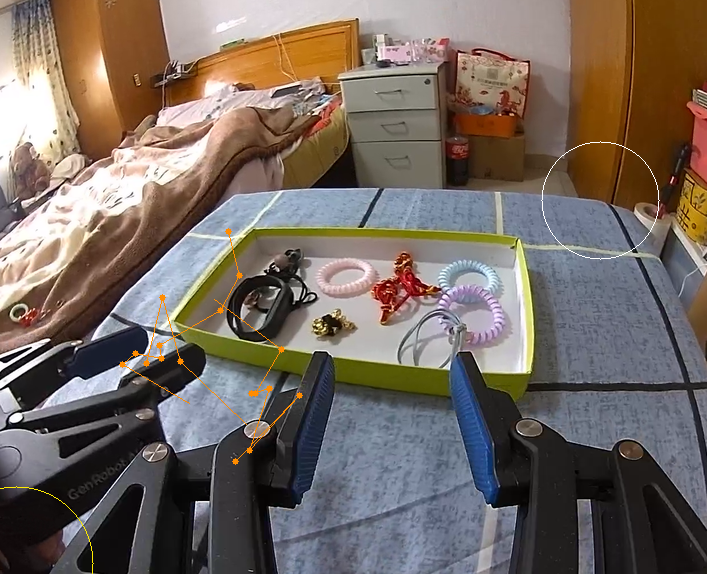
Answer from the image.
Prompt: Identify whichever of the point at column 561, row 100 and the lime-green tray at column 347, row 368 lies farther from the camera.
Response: The point at column 561, row 100.

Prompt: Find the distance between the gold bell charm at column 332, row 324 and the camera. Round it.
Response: 0.27 meters.

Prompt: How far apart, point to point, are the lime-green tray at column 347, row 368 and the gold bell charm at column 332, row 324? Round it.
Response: 0.05 meters.

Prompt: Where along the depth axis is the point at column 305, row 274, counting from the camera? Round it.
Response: 0.35 meters.

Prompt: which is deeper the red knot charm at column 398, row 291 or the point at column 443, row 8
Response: The point at column 443, row 8.

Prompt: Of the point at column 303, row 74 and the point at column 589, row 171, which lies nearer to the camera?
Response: The point at column 589, row 171.

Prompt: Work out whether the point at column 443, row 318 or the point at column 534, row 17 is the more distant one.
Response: The point at column 534, row 17.

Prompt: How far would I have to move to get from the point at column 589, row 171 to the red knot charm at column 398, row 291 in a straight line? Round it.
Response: 1.22 meters.

